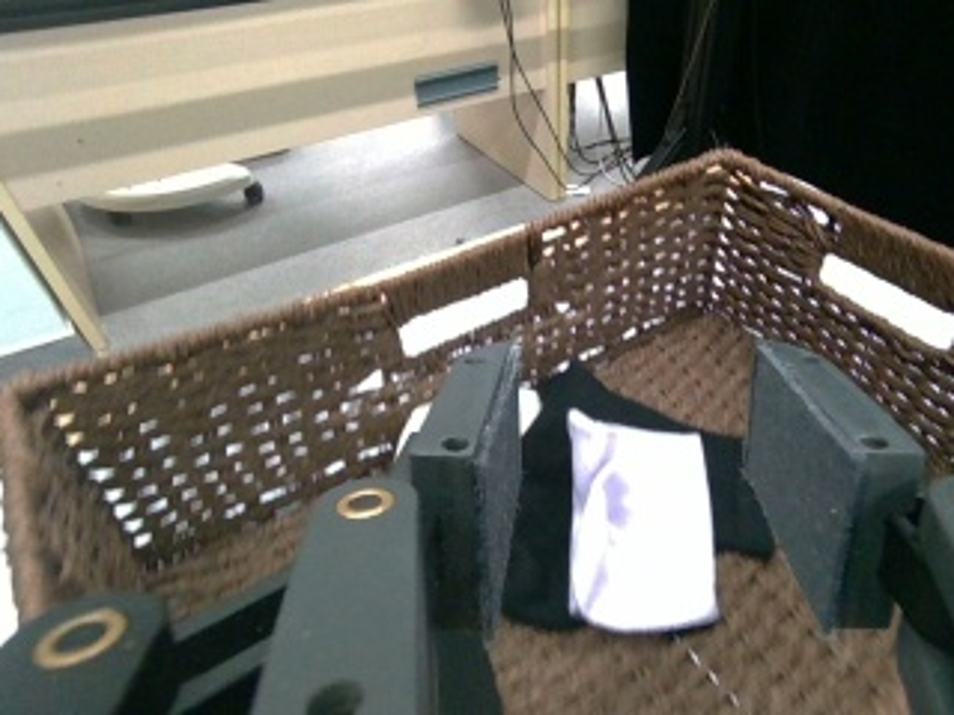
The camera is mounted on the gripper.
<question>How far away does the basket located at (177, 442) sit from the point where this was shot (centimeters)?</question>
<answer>I'd estimate 28.5 cm.</answer>
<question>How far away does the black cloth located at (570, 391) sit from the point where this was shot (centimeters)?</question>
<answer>I'd estimate 33.7 cm.</answer>
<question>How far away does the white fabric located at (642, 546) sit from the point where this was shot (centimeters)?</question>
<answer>I'd estimate 29.0 cm.</answer>
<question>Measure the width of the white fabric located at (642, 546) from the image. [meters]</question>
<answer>Something like 0.063 m.</answer>
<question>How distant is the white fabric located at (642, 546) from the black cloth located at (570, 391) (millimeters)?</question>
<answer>~88 mm</answer>
